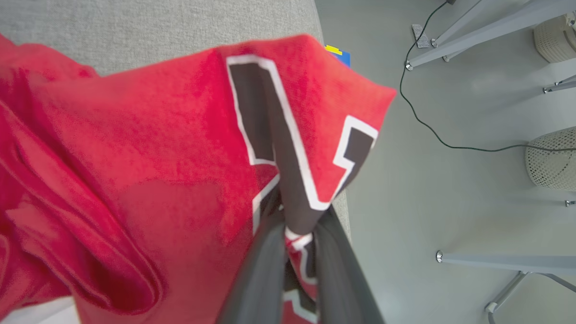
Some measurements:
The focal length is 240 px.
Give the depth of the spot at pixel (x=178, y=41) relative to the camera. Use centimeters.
approx. 16.8 centimeters
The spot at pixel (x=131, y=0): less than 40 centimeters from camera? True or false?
true
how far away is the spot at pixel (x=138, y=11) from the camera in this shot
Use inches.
approx. 6.2 inches
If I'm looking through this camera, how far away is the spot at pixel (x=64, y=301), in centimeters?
approx. 12.2 centimeters
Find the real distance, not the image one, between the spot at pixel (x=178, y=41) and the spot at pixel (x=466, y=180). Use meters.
approx. 1.205 meters
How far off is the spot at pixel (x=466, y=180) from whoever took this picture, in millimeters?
approx. 1000 millimeters
